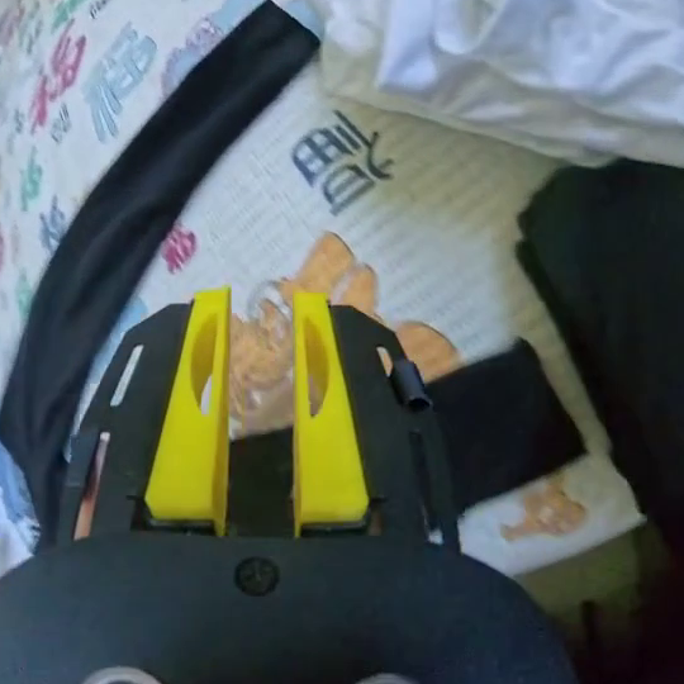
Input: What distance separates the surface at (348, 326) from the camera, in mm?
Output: The surface at (348, 326) sits about 102 millimeters away.
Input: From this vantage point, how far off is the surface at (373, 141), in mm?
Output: Looks like 191 millimeters.
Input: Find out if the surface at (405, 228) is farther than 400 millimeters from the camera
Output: no
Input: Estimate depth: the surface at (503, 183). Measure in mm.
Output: Maybe 171 millimeters.
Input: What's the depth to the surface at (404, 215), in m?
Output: Close to 0.19 meters.
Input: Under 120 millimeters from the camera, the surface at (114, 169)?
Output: no
